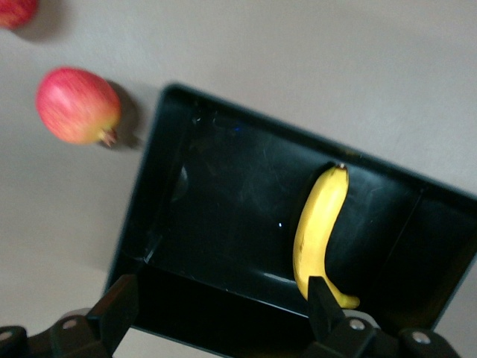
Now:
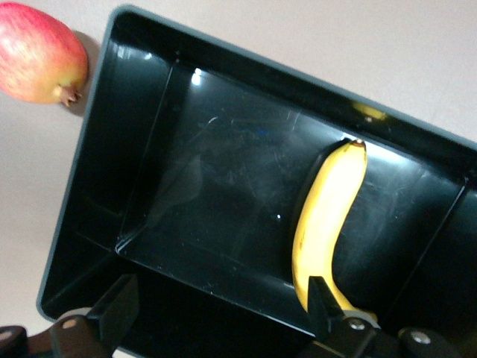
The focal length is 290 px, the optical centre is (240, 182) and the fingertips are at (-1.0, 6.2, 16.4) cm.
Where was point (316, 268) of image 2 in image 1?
[313, 267]
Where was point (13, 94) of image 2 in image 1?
[67, 140]
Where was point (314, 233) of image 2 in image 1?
[310, 238]
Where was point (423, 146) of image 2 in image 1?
[388, 171]
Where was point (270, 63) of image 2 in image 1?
[274, 121]
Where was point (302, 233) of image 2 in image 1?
[301, 238]
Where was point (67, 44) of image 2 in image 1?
[109, 97]
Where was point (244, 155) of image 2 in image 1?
[251, 178]
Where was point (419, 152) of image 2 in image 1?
[386, 172]
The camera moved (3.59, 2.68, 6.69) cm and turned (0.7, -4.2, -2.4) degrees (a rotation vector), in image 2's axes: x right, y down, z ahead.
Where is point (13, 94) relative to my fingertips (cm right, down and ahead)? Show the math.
Same point in image 1: (67, 140)
Lens distortion: small
With the camera's turn undone = (67, 140) rotated by (-0.7, 4.2, 2.4) degrees = (97, 139)
Disparity in x = 97 - 13 = 84 px
Pixels from centre = 97 - 240 = -143 px
Depth = (focal length * move right - pixels from centre * move ahead) / disparity = (290 * 3.59 - (-143) * 6.69) / 84 = (1041.1 - (-956.67)) / 84 = 1997.77 / 84 = 23.8 cm
Right of the camera ≈ -18.9 cm
Down from the camera ≈ -7.3 cm
Offset = (right, down, depth) - fingertips = (-18.9, -7.3, 23.8) - (-1.0, 6.2, 16.4) = (-17.9, -13.5, 7.4) cm
Would the fingertips close on that exact spot? no
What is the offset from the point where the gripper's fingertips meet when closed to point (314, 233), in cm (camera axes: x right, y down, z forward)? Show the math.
Same point in image 1: (310, 238)
Lens distortion: small
With the camera's turn undone = (310, 238) rotated by (-0.7, 4.2, 2.4) degrees = (331, 246)
Disparity in x = 331 - 314 = 17 px
Pixels from centre = 331 - 240 = 91 px
Depth = (focal length * move right - pixels from centre * move ahead) / disparity = (290 * 3.59 - 91 * 6.69) / 17 = (1041.1 - 608.79) / 17 = 432.31 / 17 = 25.4 cm
Right of the camera = (x - centre x) * depth / focal length = (314 - 240) * 25.4 / 290 = 6.5 cm
Down from the camera = (y - centre y) * depth / focal length = (233 - 182) * 25.4 / 290 = 4.5 cm
Offset = (right, down, depth) - fingertips = (6.5, 4.5, 25.4) - (-1.0, 6.2, 16.4) = (7.5, -1.7, 9.0) cm
Would the fingertips close on that exact spot? no
